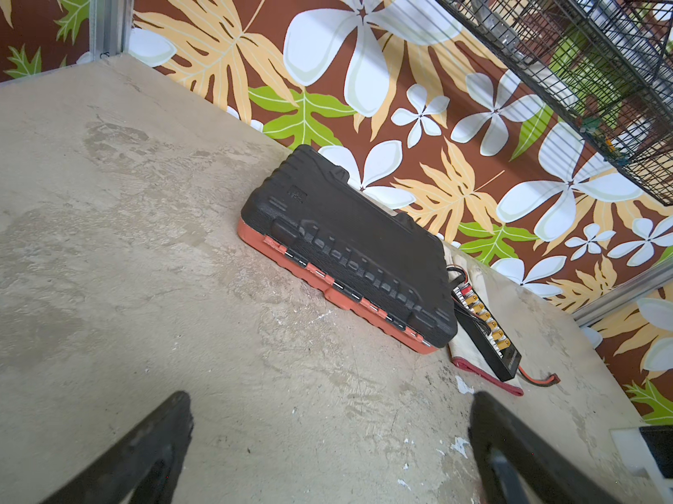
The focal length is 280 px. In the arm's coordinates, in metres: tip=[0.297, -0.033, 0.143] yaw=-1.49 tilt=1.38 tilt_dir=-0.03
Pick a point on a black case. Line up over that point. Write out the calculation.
Black case: at (381, 256)
Going straight down, the gripper lands at: (212, 502)
Gap right in the image ~ 0.111 m
Gap up in the image ~ 0.204 m
Image right, in the arm's axes = (cos(yaw), sin(yaw)) = (cos(-1.49), sin(-1.49)) = (0.081, -0.997)
Image up, in the arm's axes = (-sin(yaw), cos(yaw)) = (0.997, 0.081)
Move = gap right * image right + gap up * image up = 0.111 * (0.081, -0.997) + 0.204 * (0.997, 0.081) = (0.212, -0.094) m
New position = tip + move = (0.297, -0.033) + (0.212, -0.094) = (0.509, -0.127) m
Distance to move = sqrt(0.212**2 + (-0.094)**2) = 0.232 m
Lined up before moving (within 0.02 m)? 0.232 >= 0.02, so no
